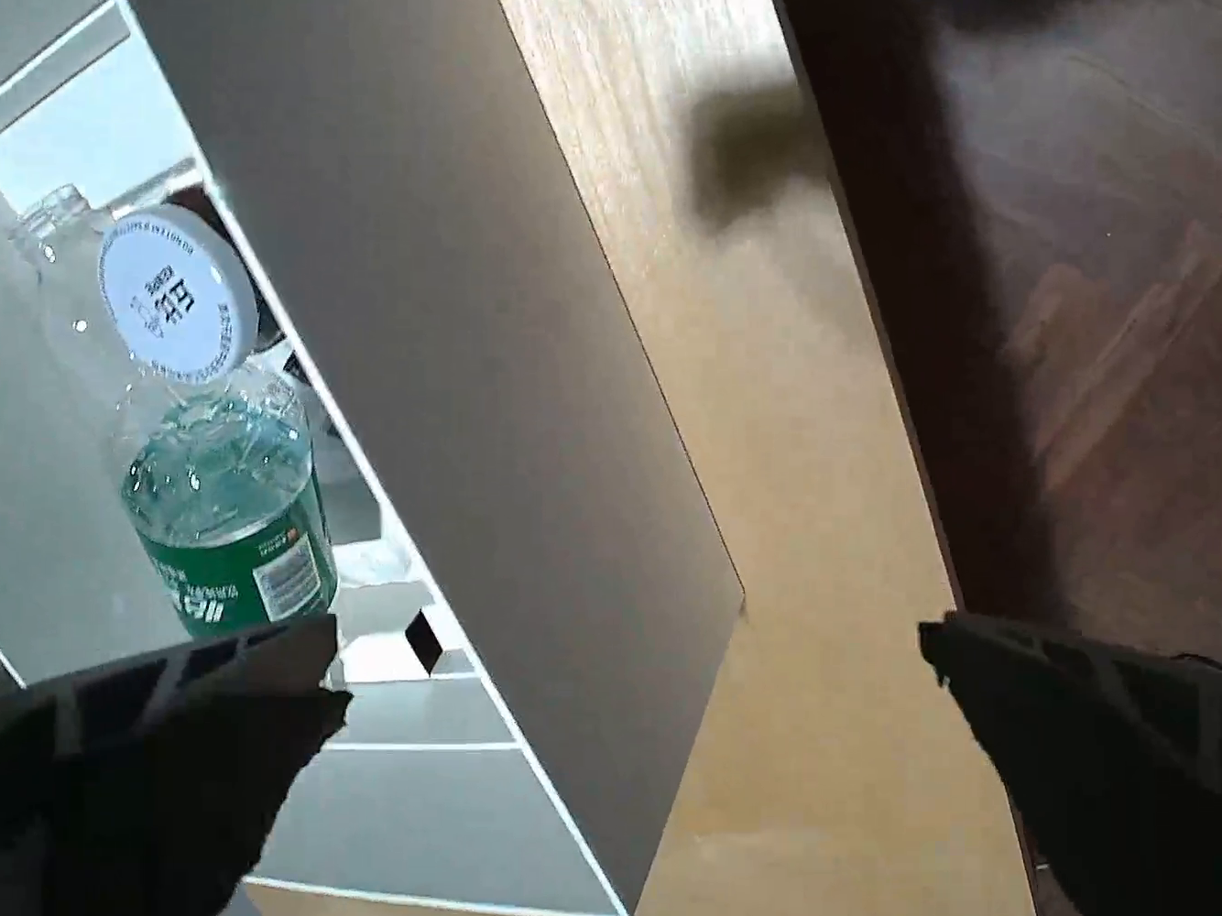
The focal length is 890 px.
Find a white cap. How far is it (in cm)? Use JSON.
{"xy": [179, 295], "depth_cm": 25.2}
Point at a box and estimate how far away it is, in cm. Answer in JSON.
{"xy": [292, 29], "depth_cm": 19.2}
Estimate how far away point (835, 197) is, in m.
0.28
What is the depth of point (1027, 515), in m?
1.11
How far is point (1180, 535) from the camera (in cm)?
106.6
